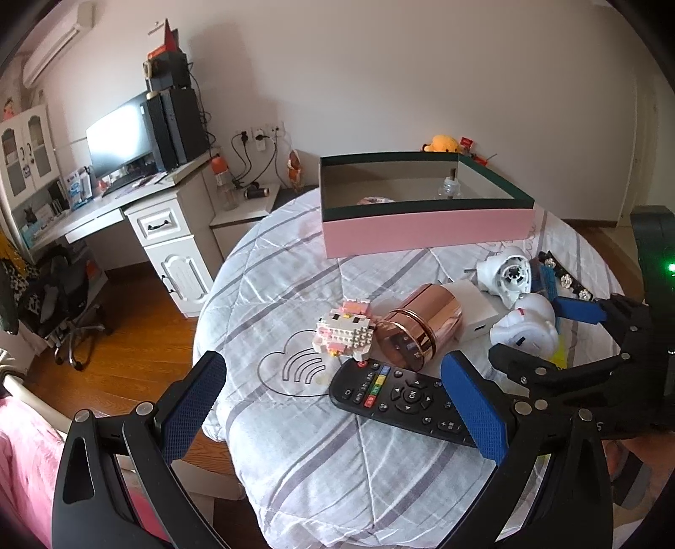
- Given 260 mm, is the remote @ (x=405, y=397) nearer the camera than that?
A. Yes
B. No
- A
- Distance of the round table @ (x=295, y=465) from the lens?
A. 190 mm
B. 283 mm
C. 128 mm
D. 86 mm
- C
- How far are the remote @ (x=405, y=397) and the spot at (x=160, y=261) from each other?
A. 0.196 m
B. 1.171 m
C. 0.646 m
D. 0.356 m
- B
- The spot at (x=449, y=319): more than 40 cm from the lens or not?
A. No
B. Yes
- A
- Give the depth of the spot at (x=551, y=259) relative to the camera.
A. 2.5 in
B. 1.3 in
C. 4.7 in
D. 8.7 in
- D
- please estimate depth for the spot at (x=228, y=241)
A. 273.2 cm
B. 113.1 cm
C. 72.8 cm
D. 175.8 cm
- B
